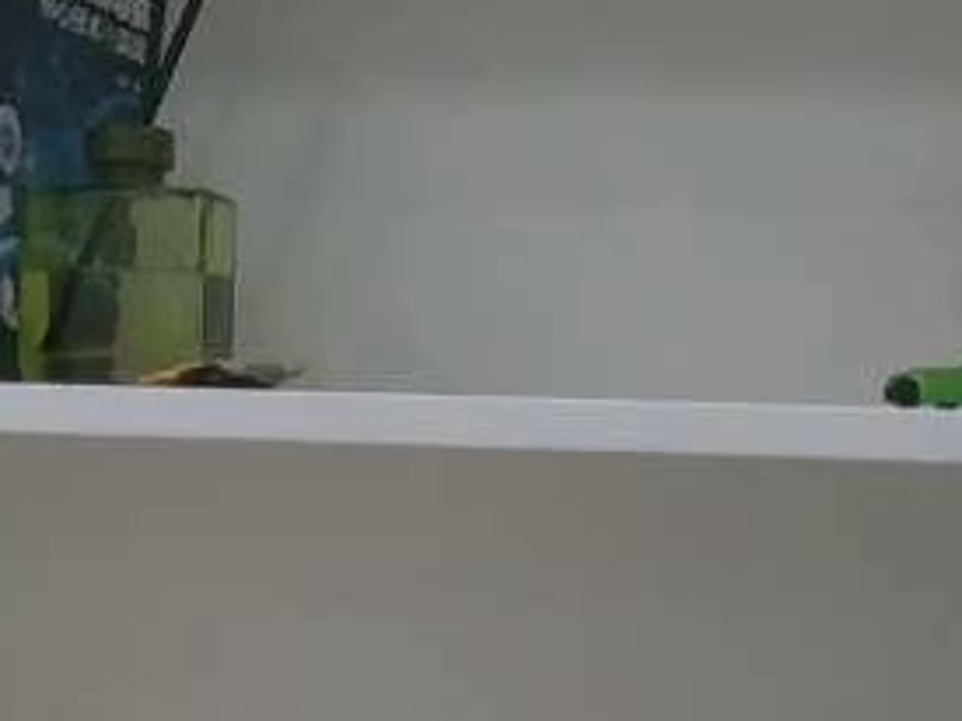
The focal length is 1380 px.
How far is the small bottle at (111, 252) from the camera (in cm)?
62.4
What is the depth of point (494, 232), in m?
0.717
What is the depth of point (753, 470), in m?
0.711
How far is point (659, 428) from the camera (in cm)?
48.0
